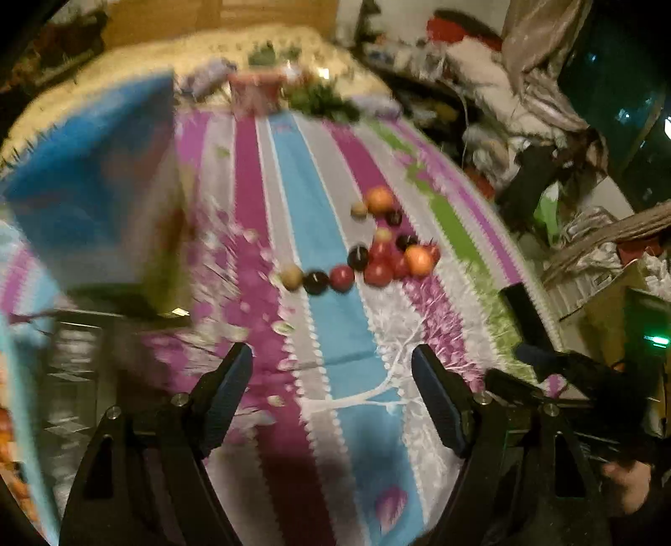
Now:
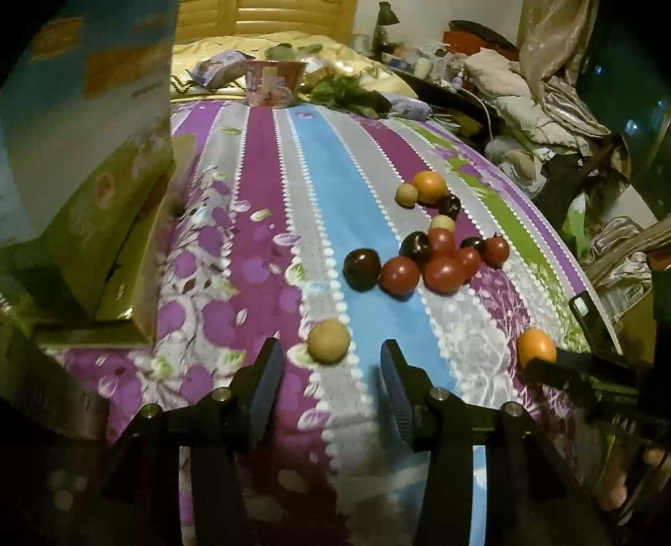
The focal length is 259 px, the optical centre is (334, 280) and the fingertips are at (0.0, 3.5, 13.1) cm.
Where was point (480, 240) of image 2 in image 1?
[417, 245]
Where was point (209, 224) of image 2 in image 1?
[218, 246]
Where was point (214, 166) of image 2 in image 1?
[213, 193]
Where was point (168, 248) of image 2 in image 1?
[192, 264]
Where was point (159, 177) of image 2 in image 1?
[178, 214]
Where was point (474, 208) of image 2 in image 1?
[419, 214]
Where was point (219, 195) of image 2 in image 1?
[220, 221]
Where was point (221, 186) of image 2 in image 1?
[221, 214]
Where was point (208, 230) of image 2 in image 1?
[217, 251]
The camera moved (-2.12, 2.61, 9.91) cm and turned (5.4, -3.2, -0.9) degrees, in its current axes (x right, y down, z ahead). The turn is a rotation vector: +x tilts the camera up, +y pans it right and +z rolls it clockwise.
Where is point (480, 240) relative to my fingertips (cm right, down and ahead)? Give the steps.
Same point in image 1: (417, 245)
Lens distortion: too large to triangulate
Depth by eye ≈ 21.0 cm
Right of the camera ≈ 13.5 cm
Down from the camera ≈ -3.7 cm
From the fingertips = (right, down, depth) − fingertips = (13.5, -3.7, 21.0) − (0.0, 3.5, 13.1) = (13.5, -7.2, 7.9) cm
Is that point where the fingertips would close? no
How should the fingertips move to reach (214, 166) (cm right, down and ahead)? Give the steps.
Same point in image 1: (213, 193)
Lens distortion: too large to triangulate
Depth by eye ≈ 21.0 cm
Right of the camera ≈ -11.4 cm
Down from the camera ≈ -10.9 cm
From the fingertips = (right, down, depth) − fingertips = (-11.4, -10.9, 21.0) − (0.0, 3.5, 13.1) = (-11.4, -14.4, 7.9) cm
Is that point where the fingertips would close? no
